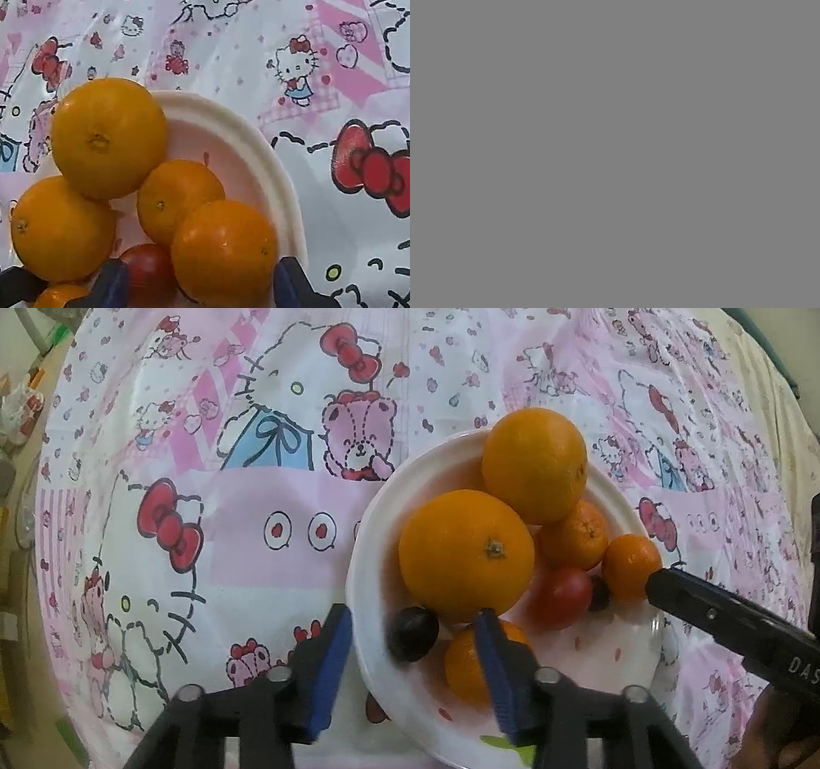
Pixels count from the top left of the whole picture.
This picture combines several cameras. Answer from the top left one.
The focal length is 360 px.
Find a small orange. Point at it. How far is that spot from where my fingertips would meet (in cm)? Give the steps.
Where the fingertips would meet: pixel (202, 275), depth ≈ 12.9 cm
Small orange: pixel (222, 253), depth ≈ 13.0 cm
Forward = object depth − fingertip depth = 13.0 − 12.9 = 0.1 cm
Right of the fingertips ≈ 0.7 cm
Down from the fingertips ≈ -0.8 cm
Distance = √(forward² + right² + down²) = √(0.1² + 0.7² + (-0.8)²) = 1.1 cm
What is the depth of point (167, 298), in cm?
17.4
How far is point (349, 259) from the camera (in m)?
0.134
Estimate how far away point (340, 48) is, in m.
0.162
